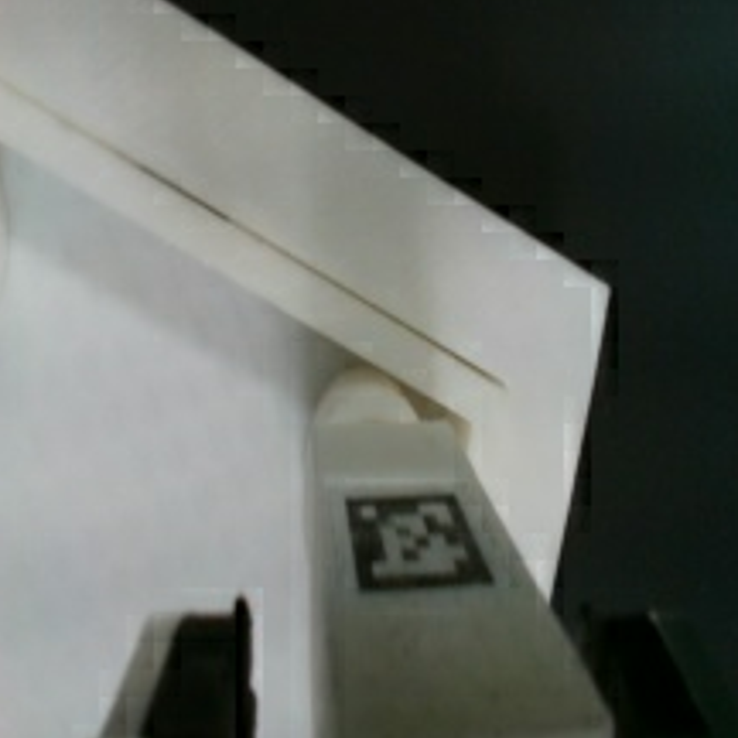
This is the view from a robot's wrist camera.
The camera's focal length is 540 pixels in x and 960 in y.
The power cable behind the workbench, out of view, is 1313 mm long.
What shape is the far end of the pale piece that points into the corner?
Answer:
Its far end is rounded.
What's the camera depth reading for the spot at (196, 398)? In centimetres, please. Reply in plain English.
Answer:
Its depth is about 14.5cm.
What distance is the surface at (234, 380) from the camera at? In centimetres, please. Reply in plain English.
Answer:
Close to 14.5cm.
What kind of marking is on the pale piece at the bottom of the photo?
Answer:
It has a black-and-white pixelated marker, like a fiducial tag.
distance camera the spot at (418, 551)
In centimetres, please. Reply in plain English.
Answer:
Roughly 7.3cm from the viewpoint.
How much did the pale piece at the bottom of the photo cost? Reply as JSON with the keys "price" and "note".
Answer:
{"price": null, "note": "The photo doesn't show what it cost."}
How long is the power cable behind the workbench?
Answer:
1313 mm
